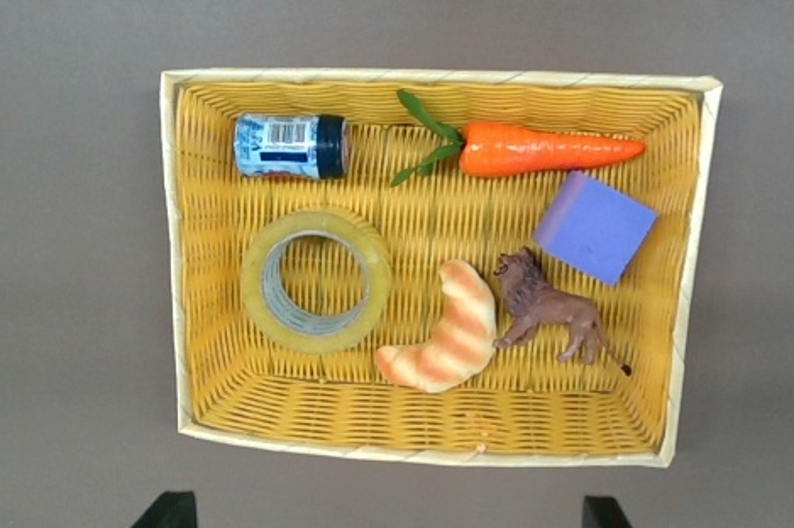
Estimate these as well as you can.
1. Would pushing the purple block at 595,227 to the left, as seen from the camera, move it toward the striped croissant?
Yes
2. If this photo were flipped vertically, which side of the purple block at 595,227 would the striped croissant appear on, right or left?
Left
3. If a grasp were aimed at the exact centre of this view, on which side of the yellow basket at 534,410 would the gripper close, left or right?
Left
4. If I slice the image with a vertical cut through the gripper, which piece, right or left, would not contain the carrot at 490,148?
Left
